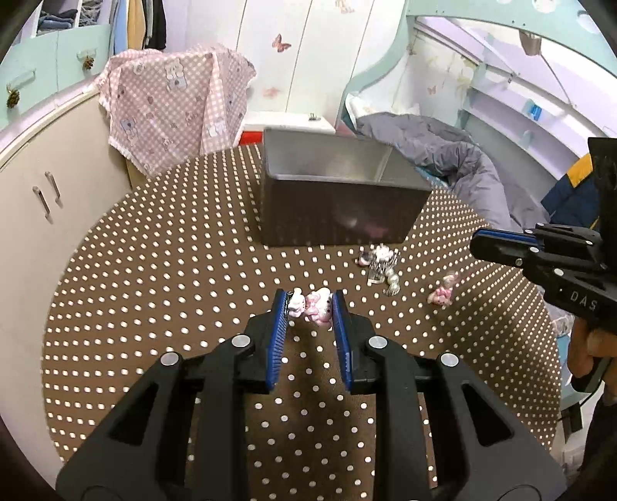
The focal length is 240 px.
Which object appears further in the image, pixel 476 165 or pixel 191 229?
pixel 476 165

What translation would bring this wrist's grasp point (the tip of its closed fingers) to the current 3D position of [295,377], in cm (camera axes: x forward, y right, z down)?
(-0.6, -0.8, 4.9)

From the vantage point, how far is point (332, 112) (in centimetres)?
154.7

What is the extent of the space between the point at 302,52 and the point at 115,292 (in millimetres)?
1622

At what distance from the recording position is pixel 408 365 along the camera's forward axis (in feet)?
0.205

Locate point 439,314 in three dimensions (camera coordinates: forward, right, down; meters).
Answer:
(0.175, 0.111, 0.065)

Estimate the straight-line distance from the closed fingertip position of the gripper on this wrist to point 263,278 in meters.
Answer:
0.054

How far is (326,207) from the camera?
0.176 meters

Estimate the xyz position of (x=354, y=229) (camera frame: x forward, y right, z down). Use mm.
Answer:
(200, 38, -7)

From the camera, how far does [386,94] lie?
1.473 meters

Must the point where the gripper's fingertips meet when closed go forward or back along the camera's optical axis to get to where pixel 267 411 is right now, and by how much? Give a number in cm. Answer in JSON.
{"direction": "back", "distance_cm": 2.4}

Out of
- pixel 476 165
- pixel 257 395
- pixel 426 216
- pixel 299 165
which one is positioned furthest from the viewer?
pixel 476 165

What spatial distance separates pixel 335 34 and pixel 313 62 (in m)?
0.259

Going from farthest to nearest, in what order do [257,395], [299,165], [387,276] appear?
[299,165] > [387,276] > [257,395]

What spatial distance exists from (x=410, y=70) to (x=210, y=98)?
149.7cm

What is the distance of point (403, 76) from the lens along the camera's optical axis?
1.376 m

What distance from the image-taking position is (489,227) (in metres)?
0.306

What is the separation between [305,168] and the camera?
0.819ft

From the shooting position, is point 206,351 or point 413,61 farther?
point 413,61

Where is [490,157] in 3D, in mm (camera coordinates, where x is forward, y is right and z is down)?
(1091, 1108, -496)

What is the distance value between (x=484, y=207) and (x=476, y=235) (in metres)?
0.737

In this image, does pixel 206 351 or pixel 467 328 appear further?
pixel 467 328

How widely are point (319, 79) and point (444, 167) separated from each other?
99.2 cm

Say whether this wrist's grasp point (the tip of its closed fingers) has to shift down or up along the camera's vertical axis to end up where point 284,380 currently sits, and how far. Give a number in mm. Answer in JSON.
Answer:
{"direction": "down", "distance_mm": 49}

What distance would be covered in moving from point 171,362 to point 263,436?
78 millimetres

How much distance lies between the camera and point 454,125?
1.719 metres

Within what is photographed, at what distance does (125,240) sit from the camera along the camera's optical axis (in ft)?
0.544
